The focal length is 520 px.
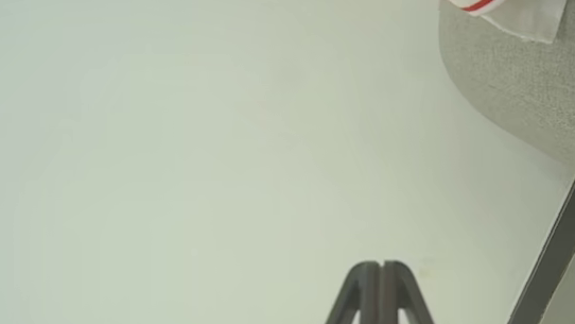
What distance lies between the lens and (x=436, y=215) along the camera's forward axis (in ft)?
2.140

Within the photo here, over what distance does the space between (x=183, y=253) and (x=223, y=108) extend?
18.6 cm

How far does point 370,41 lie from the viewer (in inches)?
23.16

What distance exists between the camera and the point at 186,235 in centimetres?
66.0

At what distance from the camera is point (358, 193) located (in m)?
0.643

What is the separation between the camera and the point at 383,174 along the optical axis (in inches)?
25.02

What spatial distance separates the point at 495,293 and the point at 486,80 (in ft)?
1.388

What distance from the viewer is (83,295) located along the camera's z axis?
0.685m

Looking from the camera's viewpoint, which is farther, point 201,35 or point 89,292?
point 89,292

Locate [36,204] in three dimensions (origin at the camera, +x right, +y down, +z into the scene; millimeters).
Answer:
(-274, 51, 646)

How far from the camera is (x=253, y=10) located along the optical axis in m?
0.581

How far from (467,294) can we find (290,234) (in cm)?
26.8

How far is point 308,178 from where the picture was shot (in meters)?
0.636

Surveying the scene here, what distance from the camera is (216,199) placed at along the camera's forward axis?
2.120 feet

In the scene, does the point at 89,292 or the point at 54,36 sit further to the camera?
the point at 89,292

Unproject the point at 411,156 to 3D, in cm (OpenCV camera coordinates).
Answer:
(14.9, -0.9, 62.8)

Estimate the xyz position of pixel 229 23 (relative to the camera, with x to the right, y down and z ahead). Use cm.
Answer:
(-5.4, -13.7, 58.7)

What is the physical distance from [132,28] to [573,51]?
451 millimetres

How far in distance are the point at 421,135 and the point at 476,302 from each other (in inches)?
10.48

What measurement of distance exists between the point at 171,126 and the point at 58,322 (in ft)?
0.978
